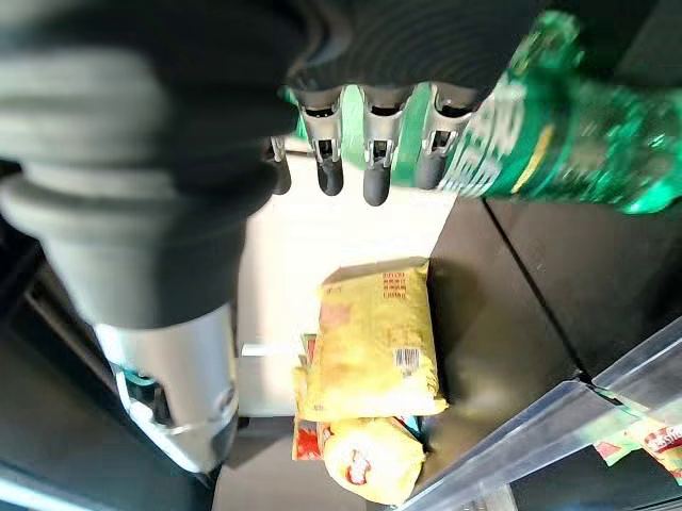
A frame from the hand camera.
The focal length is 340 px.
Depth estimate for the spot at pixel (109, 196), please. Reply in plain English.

The spot at pixel (109, 196) sits about 53 mm away.

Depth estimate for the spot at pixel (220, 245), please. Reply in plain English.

The spot at pixel (220, 245) sits about 64 mm away.

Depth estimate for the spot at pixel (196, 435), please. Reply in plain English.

The spot at pixel (196, 435) sits about 89 mm away.

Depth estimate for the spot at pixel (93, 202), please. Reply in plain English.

The spot at pixel (93, 202) sits about 52 mm away.

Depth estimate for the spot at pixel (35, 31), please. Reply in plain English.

The spot at pixel (35, 31) sits about 38 mm away.

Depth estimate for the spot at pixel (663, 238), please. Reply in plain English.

The spot at pixel (663, 238) sits about 187 mm away.

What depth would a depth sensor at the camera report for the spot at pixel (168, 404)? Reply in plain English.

It's 79 mm away.

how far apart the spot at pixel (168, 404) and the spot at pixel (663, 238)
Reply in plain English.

I'd say 255 mm.

